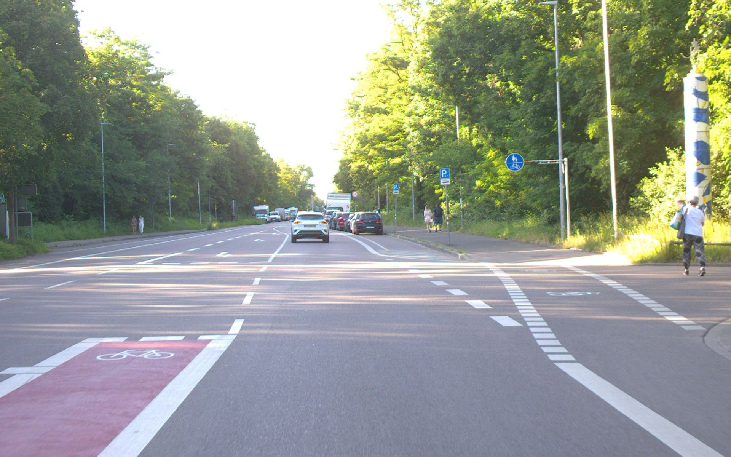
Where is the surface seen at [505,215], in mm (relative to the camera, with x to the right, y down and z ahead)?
(7680, -441, 70550)

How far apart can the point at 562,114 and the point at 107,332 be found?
118 ft

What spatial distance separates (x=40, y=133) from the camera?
47.3 m

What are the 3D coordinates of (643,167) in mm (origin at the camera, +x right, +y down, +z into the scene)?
(9368, -1856, 43578)

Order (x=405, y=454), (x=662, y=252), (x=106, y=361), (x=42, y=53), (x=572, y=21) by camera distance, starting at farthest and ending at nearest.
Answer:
(x=42, y=53)
(x=572, y=21)
(x=662, y=252)
(x=106, y=361)
(x=405, y=454)

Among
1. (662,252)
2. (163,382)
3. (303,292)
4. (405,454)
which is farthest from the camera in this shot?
(662,252)

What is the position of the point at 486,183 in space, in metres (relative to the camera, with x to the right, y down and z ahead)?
(6.88, -2.24, 72.92)

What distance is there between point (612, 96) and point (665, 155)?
2.97 m

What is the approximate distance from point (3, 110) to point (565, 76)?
2018 centimetres

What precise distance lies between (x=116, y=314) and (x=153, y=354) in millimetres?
5600

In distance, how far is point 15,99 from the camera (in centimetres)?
4482

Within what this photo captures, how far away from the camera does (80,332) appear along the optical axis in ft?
52.6

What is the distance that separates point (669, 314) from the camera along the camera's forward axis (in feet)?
58.1

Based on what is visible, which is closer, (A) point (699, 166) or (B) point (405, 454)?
(B) point (405, 454)

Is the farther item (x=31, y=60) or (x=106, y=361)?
(x=31, y=60)

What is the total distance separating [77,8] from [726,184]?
2857 cm

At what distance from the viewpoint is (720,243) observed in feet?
107

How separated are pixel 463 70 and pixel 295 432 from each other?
45.7m

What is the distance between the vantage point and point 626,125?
43.0 m

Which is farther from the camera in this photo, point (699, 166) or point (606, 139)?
point (606, 139)

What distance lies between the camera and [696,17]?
4347 centimetres

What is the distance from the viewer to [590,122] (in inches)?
1948

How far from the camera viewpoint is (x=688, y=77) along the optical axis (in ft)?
139
